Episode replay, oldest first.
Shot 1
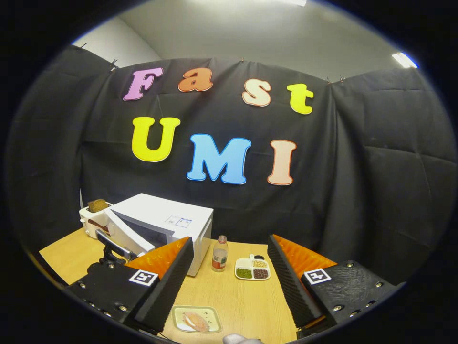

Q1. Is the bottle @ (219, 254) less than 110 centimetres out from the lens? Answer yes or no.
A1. yes

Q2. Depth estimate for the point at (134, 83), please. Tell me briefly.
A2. Looks like 77.3 centimetres.

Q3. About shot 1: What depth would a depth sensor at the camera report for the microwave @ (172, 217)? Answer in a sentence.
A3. The microwave @ (172, 217) sits about 55.3 centimetres away.

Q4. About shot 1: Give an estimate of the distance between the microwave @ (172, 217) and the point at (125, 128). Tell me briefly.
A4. Approximately 73.4 centimetres.

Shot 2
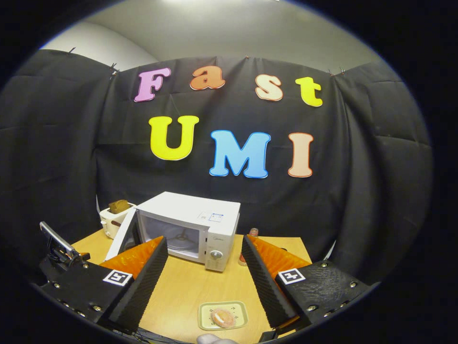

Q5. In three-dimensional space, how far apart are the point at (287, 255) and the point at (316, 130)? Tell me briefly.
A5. Close to 96.8 centimetres.

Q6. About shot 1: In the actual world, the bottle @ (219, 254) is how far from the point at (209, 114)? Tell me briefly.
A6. Around 82.8 centimetres.

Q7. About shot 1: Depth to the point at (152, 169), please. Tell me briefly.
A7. 85.6 centimetres from the camera.

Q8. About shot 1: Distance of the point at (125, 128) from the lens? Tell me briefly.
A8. Looks like 80.1 centimetres.

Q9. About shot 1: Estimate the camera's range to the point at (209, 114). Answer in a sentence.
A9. Its depth is about 85.3 centimetres.

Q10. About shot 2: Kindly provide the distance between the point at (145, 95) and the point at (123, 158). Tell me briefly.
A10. Close to 53.2 centimetres.

